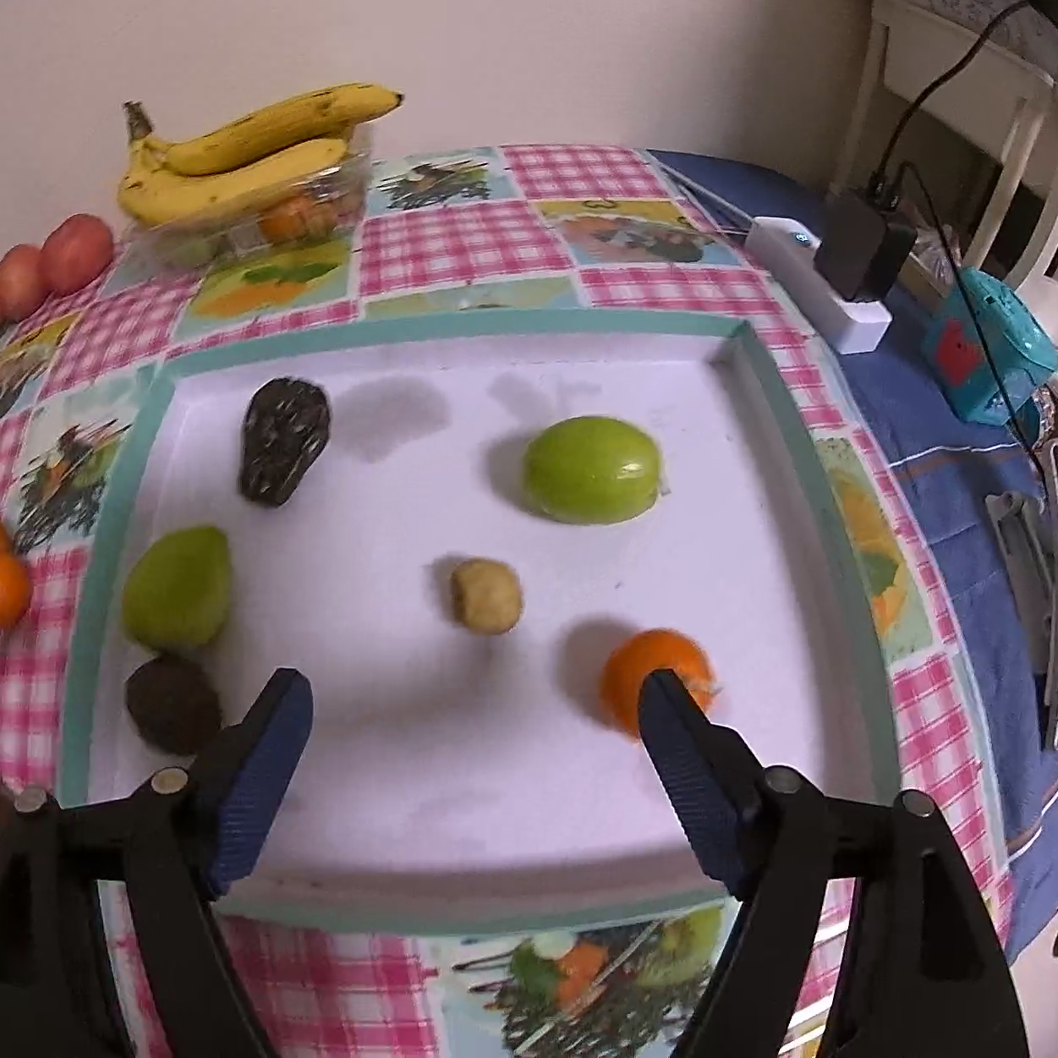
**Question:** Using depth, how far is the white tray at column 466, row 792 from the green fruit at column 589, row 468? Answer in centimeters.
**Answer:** roughly 11.4 cm

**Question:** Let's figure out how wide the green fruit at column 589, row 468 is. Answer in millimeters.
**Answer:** roughly 49 mm

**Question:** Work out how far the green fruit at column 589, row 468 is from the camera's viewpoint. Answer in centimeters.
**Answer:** roughly 17.0 cm

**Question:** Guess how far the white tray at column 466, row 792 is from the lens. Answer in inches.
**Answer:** roughly 6.0 in

